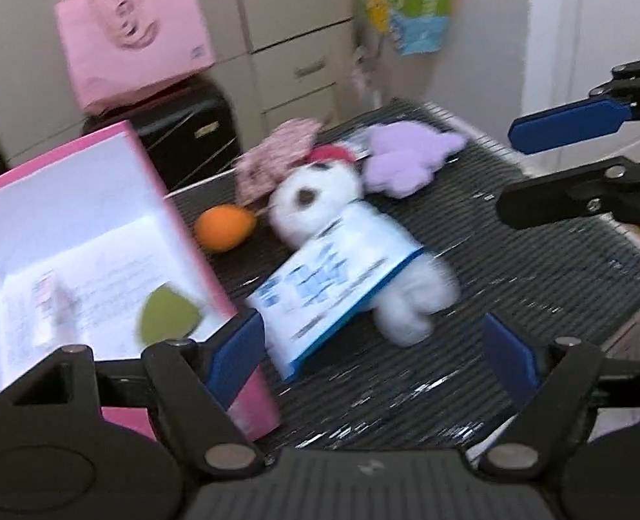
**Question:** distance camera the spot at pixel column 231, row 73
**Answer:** Around 119.8 cm.

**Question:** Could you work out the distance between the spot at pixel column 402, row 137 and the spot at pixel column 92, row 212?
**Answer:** Around 31.8 cm.

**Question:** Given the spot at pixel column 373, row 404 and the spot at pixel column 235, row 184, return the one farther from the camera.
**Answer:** The spot at pixel column 235, row 184.

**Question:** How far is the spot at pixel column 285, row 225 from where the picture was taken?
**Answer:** Around 38.8 cm.

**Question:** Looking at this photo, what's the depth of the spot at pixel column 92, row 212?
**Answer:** Around 44.2 cm.

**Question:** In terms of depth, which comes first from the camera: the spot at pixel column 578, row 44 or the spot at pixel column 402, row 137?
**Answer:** The spot at pixel column 402, row 137.

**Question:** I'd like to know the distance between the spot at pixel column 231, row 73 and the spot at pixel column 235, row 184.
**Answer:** Around 81.6 cm.

